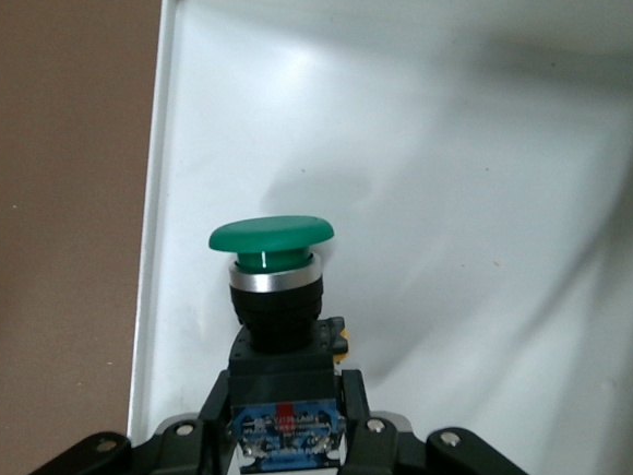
How far into the scene is the surface at (59, 426), counting from the camera? Give it in m.
The surface at (59, 426) sits about 0.268 m away.
Which lies at the greater depth: the surface at (477, 90) or the surface at (108, 285)?
The surface at (108, 285) is the more distant one.
In this picture, how far from the camera is the surface at (122, 9)? Give it in m.
The surface at (122, 9) sits about 0.228 m away.
What is the depth value of the surface at (215, 159)? Give it in m.
0.156 m, roughly.
